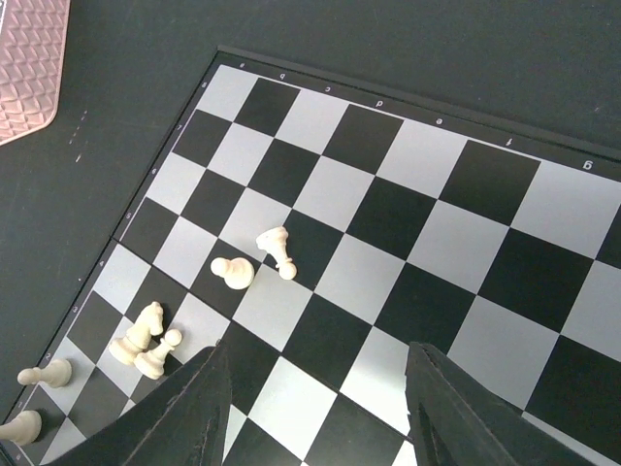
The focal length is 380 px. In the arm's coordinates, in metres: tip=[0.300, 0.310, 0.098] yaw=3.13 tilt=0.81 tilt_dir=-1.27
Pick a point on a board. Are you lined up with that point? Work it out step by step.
Board: at (458, 233)
Going straight down, the gripper lands at: (371, 361)
Error right in the picture ~ 0.040 m
Error up in the picture ~ 0.052 m
Picture right, in the arm's axes = (cos(yaw), sin(yaw)) = (cos(3.13), sin(3.13)) = (-1.000, 0.012)
Picture up, in the arm's axes = (-sin(yaw), cos(yaw)) = (-0.012, -1.000)
Move = error right * picture right + error up * picture up = 0.040 * (-1.000, 0.012) + 0.052 * (-0.012, -1.000) = (-0.041, -0.052) m
New position = tip + move = (0.300, 0.310) + (-0.041, -0.052) = (0.259, 0.258) m
Length of the move = sqrt((-0.041)**2 + (-0.052)**2) = 0.066 m
Lined up (within 0.02 m)? 0.066 >= 0.02, so no
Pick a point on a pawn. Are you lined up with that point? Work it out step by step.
Pawn: at (56, 374)
Going straight down, the gripper lands at: (371, 361)
Error right in the picture ~ -0.176 m
Error up in the picture ~ -0.008 m
Picture right, in the arm's axes = (cos(yaw), sin(yaw)) = (cos(3.13), sin(3.13)) = (-1.000, 0.012)
Picture up, in the arm's axes = (-sin(yaw), cos(yaw)) = (-0.012, -1.000)
Move = error right * picture right + error up * picture up = -0.176 * (-1.000, 0.012) + (-0.008) * (-0.012, -1.000) = (0.176, 0.006) m
New position = tip + move = (0.300, 0.310) + (0.176, 0.006) = (0.476, 0.316) m
Length of the move = sqrt(0.176**2 + 0.006**2) = 0.176 m
Lined up (within 0.02 m)? 0.176 >= 0.02, so no
